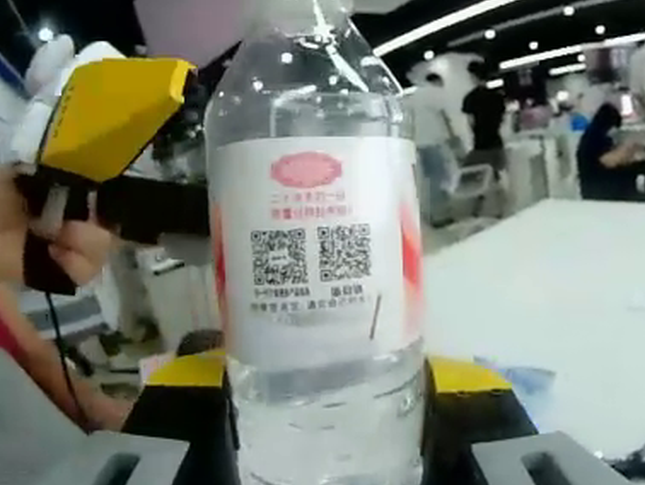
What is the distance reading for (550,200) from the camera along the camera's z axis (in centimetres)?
98.6

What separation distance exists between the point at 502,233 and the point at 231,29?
0.767m

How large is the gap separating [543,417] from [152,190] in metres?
0.358

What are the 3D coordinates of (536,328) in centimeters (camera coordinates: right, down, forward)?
(27.6, 12.1, 40.5)

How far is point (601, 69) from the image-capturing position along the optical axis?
82.13 inches

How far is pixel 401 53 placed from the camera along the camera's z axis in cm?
429.7

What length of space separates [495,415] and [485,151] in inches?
132.10

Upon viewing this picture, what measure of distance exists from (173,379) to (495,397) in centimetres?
8.3

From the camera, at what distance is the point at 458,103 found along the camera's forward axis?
3.294 metres

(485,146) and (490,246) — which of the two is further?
(485,146)

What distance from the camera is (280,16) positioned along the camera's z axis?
0.271ft

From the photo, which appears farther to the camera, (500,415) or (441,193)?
(441,193)

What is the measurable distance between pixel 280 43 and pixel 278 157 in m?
0.033

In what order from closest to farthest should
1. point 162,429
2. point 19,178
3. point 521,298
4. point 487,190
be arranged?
point 162,429, point 19,178, point 521,298, point 487,190

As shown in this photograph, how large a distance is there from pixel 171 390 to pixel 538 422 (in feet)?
1.054

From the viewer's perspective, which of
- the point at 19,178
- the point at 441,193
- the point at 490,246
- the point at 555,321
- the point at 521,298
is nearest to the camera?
the point at 19,178

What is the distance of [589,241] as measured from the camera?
0.606 m

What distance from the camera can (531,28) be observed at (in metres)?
3.715

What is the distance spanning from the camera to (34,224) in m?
0.134

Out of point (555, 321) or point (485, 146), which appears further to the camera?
point (485, 146)

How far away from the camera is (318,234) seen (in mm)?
73

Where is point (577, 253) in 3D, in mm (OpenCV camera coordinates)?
(488, 37, 572)

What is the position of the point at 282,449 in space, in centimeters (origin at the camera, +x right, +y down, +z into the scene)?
(-1.0, 5.2, 7.9)
